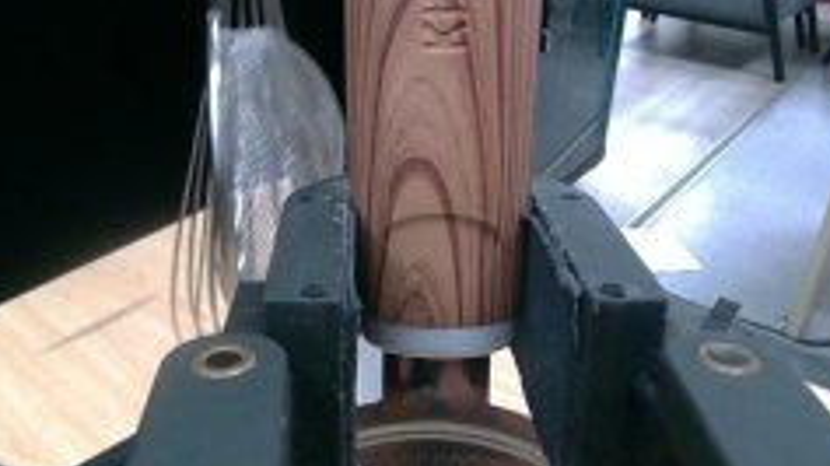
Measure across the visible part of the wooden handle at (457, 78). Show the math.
Real size ~ 2.3 cm
Edge pixels: (348, 78), (534, 78)
Apparent size = 534 - 348 = 186 px
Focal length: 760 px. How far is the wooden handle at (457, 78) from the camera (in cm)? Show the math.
Distance from the camera = focal length * real size / apparent size = 760 * 2.3 / 186 = 9.4 cm
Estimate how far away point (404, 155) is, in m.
0.095
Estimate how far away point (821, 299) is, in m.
1.621
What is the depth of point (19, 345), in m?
0.503
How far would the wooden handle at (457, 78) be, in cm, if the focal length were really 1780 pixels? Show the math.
Distance from the camera = focal length * real size / apparent size = 1780 * 2.3 / 186 = 22.0 cm
